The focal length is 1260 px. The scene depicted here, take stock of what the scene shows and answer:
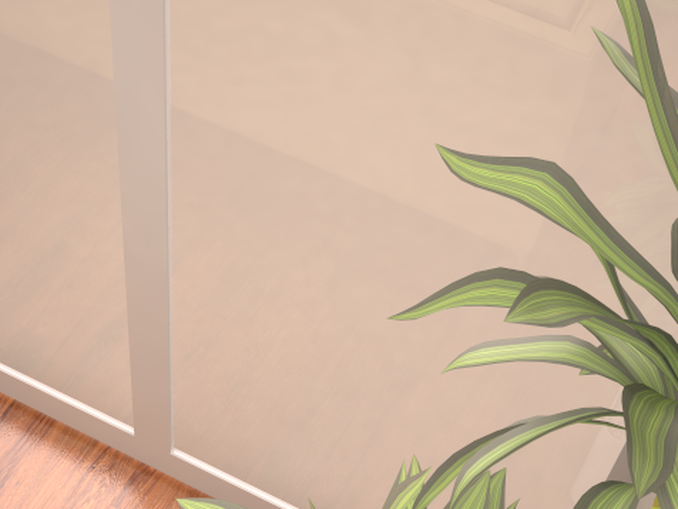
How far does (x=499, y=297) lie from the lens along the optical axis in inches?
51.5

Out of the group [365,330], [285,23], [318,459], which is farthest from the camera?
[318,459]

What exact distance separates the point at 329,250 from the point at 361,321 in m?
0.16

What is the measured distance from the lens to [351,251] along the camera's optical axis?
7.21ft

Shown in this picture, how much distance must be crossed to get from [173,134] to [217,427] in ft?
2.63

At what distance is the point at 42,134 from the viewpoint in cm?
238

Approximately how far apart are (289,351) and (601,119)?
0.89 meters

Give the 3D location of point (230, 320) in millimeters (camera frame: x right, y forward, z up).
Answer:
(-214, 2487, -128)

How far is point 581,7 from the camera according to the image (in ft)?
5.59

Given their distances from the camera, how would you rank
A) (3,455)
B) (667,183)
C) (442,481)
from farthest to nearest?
(3,455)
(667,183)
(442,481)

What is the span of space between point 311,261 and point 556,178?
106 cm

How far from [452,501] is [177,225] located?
3.89ft

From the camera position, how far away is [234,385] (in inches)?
104

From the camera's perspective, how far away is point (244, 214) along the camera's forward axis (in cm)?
226

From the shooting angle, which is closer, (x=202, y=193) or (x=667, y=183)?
(x=667, y=183)

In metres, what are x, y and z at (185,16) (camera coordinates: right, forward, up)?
(-0.24, 2.03, 0.36)

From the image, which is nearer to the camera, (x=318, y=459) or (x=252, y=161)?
(x=252, y=161)

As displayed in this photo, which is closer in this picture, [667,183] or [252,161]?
[667,183]

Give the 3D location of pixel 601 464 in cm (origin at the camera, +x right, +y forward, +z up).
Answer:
(47, 225, -37)

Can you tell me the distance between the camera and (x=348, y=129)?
2022mm

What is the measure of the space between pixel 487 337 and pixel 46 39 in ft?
2.97

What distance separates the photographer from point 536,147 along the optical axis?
1877 mm

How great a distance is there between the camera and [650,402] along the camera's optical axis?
122 cm
